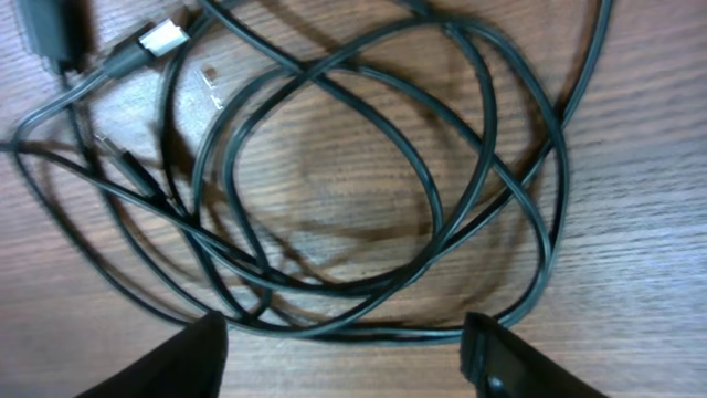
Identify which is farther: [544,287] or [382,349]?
[382,349]

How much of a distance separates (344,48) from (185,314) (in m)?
0.129

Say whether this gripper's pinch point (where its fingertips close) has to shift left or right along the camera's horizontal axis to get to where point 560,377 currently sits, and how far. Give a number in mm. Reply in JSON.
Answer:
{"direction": "right", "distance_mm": 37}

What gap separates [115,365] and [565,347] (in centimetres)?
20.5

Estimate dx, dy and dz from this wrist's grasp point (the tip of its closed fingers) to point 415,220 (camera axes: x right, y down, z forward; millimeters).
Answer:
(22, -27, 26)

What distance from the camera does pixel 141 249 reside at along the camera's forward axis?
14.4 centimetres

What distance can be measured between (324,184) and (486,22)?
0.220 ft

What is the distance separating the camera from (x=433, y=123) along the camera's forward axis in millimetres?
108

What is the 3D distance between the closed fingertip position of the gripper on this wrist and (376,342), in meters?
0.055

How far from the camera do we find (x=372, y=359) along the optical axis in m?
0.150

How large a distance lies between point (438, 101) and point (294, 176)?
5.2 cm

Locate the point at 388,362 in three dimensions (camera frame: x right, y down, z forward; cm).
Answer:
(1.6, 6.9, 14.9)

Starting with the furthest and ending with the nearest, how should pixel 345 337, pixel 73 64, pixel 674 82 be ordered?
pixel 345 337 > pixel 73 64 > pixel 674 82

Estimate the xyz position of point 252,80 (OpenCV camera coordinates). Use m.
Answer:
(-0.030, -0.036, 0.111)

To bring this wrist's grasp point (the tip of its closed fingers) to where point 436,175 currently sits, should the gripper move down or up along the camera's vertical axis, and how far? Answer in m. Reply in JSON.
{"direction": "up", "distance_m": 0.042}

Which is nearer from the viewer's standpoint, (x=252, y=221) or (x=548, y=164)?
(x=548, y=164)

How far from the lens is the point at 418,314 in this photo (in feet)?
0.449

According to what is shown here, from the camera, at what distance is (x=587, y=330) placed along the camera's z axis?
0.422 feet

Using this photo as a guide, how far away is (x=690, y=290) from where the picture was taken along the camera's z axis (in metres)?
0.116

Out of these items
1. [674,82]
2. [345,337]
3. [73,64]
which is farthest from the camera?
[345,337]

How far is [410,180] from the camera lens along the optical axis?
0.381ft

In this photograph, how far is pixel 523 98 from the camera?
10.1 centimetres

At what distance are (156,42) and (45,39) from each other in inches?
1.37

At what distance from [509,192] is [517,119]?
0.022 meters

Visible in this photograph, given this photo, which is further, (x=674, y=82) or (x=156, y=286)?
(x=156, y=286)

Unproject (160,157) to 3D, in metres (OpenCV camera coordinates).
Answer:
(-0.067, -0.014, 0.126)

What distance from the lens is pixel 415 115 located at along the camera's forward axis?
0.353ft
